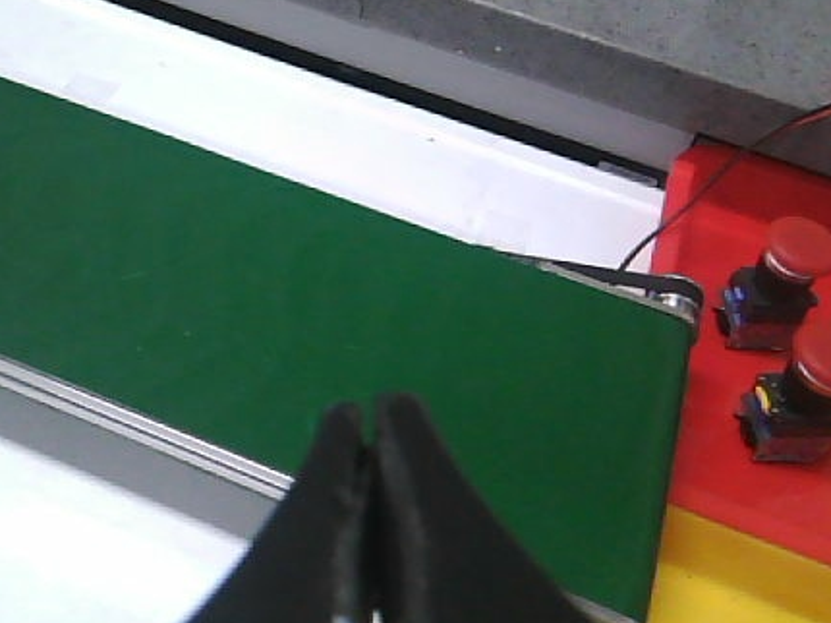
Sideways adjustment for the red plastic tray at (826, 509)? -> Right 21.9 cm
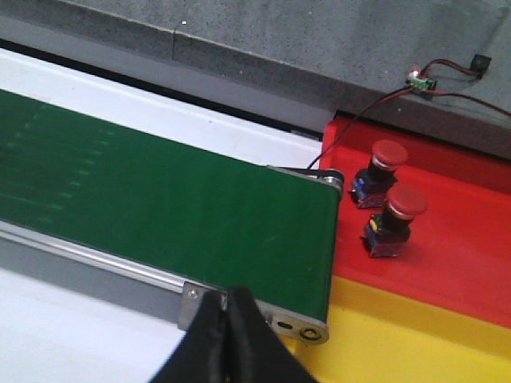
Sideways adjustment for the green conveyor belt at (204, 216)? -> Left 2.0 cm
